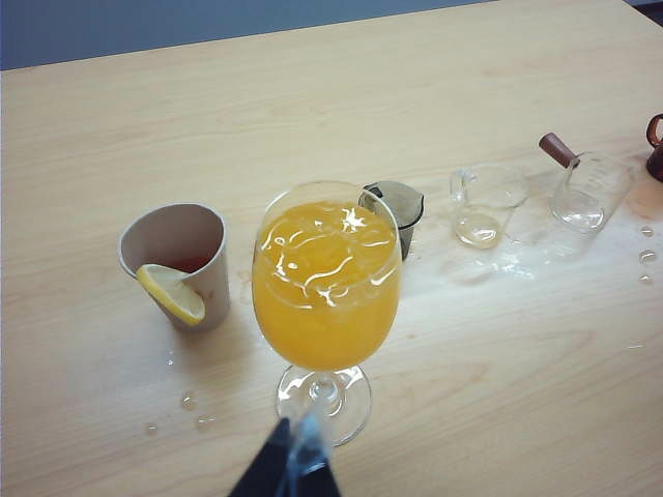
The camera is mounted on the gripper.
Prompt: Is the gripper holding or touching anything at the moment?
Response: It looks like the gripper at the bottom edge is at the stemmed glass, but I can't tell whether it is actually gripping it.

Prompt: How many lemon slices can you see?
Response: Just one.

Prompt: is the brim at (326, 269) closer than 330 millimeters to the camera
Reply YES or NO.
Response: YES

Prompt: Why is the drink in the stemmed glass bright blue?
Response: It isn't blue; the drink in the stemmed glass is orange-yellow.

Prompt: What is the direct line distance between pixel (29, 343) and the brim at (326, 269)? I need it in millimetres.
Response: 313

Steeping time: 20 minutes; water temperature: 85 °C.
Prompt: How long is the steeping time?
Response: 20 minutes.

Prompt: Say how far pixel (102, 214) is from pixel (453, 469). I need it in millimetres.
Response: 399

